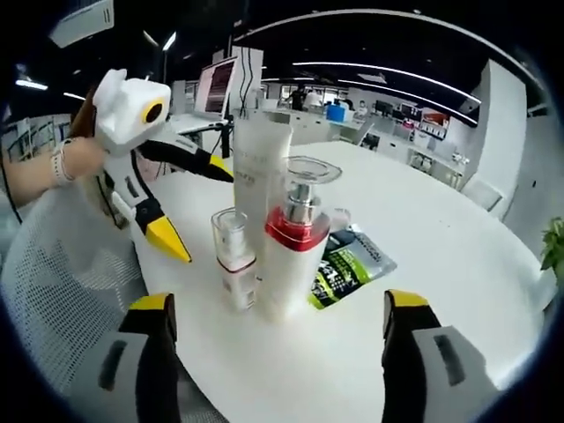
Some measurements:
For this image, determine the depth of the pump bottle at (295, 242).
roughly 4.5 inches
camera to the green sachet at (348, 264) longer than camera to point (339, 359)? Answer yes or no.
yes
How far does the tall tube at (261, 159) lie from the point of view of this shot?
roughly 5.0 inches
How far apart, point to point, are the tall tube at (261, 159) and the pump bottle at (295, 242)?
roughly 2.4 inches
What's the range from the camera to point (265, 172)?
roughly 5.0 inches
How far into the scene is point (330, 83), counting from the camera?
roughly 175.8 inches
Please tell me whether point (321, 228) or point (342, 278) is farther from the camera.
point (342, 278)
Hey, which is nearer the camera, point (394, 83) or point (213, 293)?
point (213, 293)
